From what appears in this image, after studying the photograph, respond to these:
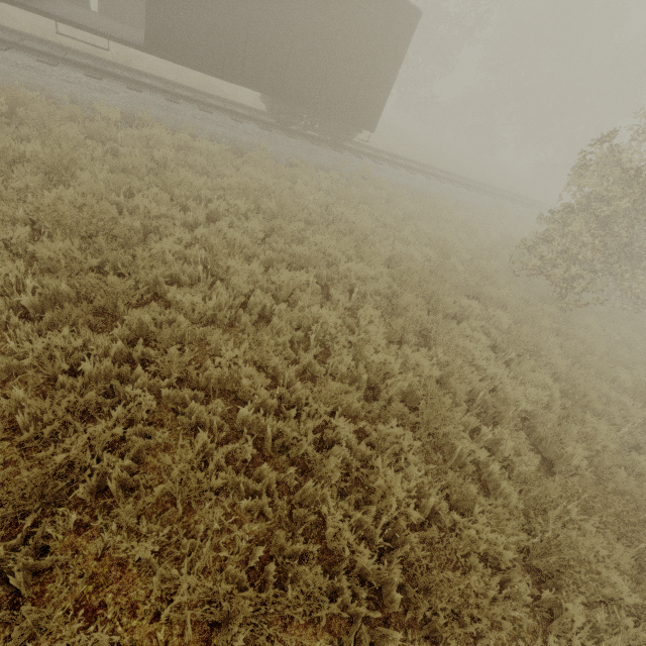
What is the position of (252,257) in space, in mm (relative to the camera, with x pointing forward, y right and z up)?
(6516, -1415, 1313)

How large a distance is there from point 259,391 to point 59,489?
1.92 m

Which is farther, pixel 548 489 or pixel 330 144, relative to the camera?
pixel 330 144

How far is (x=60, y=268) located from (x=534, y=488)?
6.68m

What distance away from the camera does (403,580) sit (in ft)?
10.6

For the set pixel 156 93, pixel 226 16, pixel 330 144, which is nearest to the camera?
pixel 226 16

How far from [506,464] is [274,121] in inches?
566

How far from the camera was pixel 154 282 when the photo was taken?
4.81m

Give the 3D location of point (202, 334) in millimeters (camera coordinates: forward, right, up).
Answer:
(4566, -1705, -164)

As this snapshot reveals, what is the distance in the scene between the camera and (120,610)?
2439 mm

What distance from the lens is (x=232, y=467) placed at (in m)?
3.47

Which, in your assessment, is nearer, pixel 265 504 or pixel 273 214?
pixel 265 504

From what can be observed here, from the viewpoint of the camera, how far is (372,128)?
12633 mm

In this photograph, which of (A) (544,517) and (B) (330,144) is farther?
(B) (330,144)

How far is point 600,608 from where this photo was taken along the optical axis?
346 centimetres

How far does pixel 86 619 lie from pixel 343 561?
2021 mm

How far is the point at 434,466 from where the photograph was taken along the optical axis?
4.08 meters

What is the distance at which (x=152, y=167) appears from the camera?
7.27 metres

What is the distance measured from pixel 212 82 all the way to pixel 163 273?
15.6 metres

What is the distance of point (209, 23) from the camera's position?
8.98 metres

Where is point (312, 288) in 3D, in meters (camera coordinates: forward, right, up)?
(5.64, -0.19, 0.61)

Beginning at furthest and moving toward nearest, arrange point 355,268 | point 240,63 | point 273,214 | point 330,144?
point 330,144 > point 240,63 > point 273,214 > point 355,268

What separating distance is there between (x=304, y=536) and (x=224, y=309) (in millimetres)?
3110
